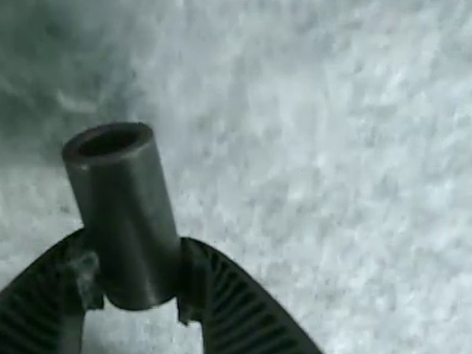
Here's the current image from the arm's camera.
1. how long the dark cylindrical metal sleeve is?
4.1cm
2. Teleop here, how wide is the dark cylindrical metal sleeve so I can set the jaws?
1.9cm
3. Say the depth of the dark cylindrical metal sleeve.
10.6cm
